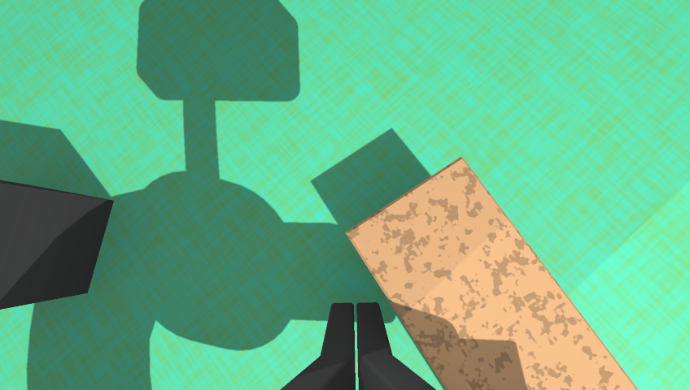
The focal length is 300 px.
### How much do I need to move up or down, in my own frame, to center the gripper on the box located at 479,292? Roughly is fine.
1 in up

### Relative to my gripper, is the box located at 479,292 on the left or the right?
right

### How far is the spot at 659,93 from the end of the gripper fingers? Roughly is fine.
7 in

